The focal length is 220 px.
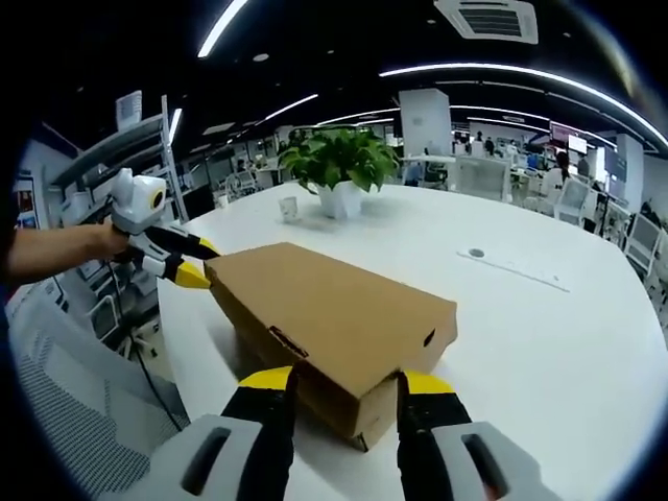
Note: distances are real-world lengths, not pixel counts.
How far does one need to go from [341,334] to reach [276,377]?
1.88 inches

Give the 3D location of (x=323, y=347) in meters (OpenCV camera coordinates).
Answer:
(-0.012, 0.044, 0.117)

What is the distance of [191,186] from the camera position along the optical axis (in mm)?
5087

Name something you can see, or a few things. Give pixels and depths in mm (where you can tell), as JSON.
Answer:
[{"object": "small white cup", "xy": [287, 208], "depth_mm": 754}, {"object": "mesh chair", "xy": [73, 406]}, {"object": "round cable port", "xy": [476, 254]}]

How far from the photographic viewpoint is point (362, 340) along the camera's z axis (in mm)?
123

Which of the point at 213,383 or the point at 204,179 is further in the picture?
the point at 204,179

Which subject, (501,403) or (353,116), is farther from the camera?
(353,116)

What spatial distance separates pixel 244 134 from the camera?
5.35m

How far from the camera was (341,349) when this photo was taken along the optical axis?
11.5 centimetres

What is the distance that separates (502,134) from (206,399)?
744.4 centimetres

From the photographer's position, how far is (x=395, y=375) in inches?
4.16

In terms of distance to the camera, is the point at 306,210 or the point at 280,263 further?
the point at 306,210

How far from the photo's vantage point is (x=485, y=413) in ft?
0.54

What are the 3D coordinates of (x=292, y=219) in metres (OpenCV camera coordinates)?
(-0.186, -0.175, 0.775)

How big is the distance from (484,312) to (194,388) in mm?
453

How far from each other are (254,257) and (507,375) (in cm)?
34.7

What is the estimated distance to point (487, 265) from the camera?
397 millimetres

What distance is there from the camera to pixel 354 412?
0.09m
